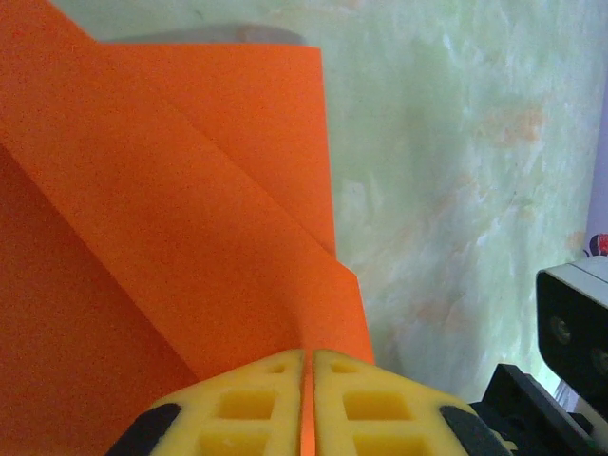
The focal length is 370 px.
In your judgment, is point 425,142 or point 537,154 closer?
point 425,142

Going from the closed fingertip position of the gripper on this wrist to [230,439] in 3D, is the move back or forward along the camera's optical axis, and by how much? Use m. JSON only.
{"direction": "back", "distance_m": 0.037}

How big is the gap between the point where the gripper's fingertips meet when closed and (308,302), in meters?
0.01

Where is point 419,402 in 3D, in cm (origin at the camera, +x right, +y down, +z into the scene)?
(2.0, 3.1, 6.5)

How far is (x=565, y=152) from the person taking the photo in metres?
0.35

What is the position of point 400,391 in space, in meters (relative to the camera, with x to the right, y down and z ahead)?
(0.018, 0.031, 0.069)

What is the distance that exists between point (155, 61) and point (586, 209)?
0.57 metres

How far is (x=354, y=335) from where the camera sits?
4.75 inches

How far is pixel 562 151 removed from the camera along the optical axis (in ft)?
1.11

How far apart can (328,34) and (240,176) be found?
0.175ft

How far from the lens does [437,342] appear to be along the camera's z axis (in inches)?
7.38

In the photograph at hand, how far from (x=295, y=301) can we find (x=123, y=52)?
6.7cm

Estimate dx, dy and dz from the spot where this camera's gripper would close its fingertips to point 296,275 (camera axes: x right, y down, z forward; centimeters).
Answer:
(-0.3, -1.7, 0.3)

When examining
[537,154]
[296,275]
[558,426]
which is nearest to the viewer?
[296,275]

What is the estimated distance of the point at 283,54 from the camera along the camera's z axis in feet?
0.29

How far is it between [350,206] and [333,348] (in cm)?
4.5

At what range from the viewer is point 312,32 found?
0.10 metres

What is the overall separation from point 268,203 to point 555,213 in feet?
1.17

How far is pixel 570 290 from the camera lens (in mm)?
121

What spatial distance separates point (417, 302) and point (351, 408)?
0.10m

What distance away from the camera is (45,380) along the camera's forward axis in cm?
6.5

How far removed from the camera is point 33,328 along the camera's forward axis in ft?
0.20

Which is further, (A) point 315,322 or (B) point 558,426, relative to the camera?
(B) point 558,426

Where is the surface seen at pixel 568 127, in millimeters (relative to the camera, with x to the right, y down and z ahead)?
(248, -94, 346)

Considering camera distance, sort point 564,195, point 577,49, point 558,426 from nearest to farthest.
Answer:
1. point 558,426
2. point 577,49
3. point 564,195

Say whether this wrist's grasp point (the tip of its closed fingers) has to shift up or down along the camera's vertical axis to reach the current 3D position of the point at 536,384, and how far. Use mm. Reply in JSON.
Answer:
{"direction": "down", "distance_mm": 38}
